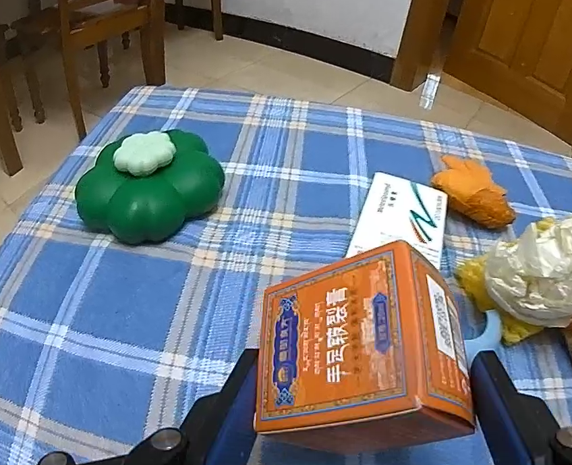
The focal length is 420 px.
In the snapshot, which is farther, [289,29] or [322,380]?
[289,29]

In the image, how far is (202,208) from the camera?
247 millimetres

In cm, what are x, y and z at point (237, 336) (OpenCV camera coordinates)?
(-2.4, 4.9, 19.5)

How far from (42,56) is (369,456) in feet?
8.511

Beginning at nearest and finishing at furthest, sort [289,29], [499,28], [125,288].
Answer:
[125,288], [499,28], [289,29]

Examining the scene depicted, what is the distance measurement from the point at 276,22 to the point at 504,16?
1116 mm

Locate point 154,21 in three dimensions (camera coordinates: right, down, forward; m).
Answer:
(-0.508, -0.744, 1.309)

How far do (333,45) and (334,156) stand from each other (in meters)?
1.727

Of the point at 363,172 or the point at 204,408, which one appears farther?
the point at 363,172

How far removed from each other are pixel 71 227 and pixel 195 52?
6.337 ft

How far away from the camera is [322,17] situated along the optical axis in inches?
69.52

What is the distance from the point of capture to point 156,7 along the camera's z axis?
49.43 inches

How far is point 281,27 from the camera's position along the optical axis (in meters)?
1.908

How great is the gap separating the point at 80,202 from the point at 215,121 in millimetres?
146

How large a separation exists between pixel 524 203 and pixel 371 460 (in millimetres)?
235

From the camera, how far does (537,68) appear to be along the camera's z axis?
1547 mm

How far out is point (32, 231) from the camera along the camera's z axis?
237mm

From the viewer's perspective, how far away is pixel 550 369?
0.590 ft

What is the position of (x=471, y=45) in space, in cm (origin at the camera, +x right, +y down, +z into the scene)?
(87.5, -94.9, 176.1)

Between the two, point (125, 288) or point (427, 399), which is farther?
point (125, 288)

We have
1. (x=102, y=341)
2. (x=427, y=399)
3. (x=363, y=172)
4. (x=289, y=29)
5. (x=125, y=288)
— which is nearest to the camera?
(x=427, y=399)

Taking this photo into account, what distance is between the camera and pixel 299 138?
324mm

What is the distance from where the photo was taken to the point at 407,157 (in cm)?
31.4
